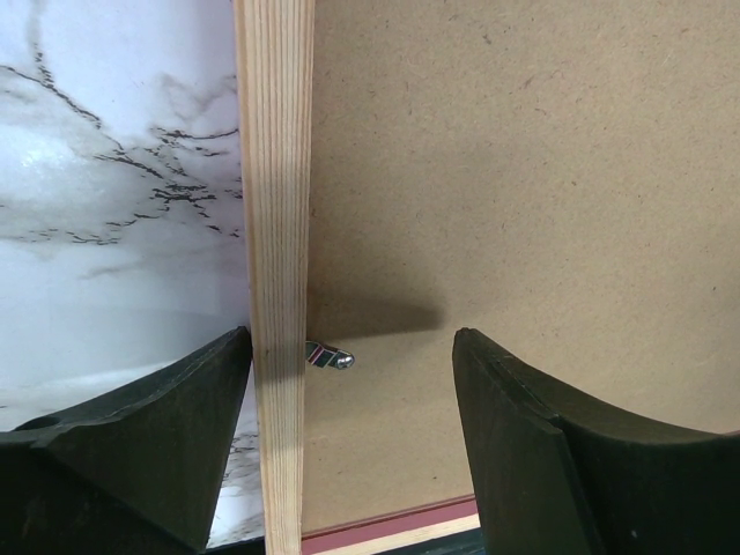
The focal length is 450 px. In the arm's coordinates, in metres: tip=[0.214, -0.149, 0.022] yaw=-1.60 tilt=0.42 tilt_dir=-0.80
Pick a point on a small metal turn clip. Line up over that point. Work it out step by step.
Small metal turn clip: pixel (322, 355)
Spot straight below the gripper: (348, 327)
Offset right in the image: about -0.010 m
Offset up in the image: about -0.008 m
Image right, in the arm's axes = (cos(yaw), sin(yaw)) = (cos(-1.60), sin(-1.60)) = (-0.029, -1.000)
Image up, in the arm's axes = (-sin(yaw), cos(yaw)) = (1.000, -0.029)
Move = offset right * image right + offset up * image up = -0.010 * (-0.029, -1.000) + (-0.008) * (1.000, -0.029) = (-0.008, 0.010) m
Target = tip + move = (0.214, -0.149) + (-0.008, 0.010) = (0.206, -0.139) m
Length of the move = sqrt((-0.008)^2 + 0.010^2) = 0.013 m
Lined up before the move (within 0.02 m)? 0.013 < 0.02, so yes
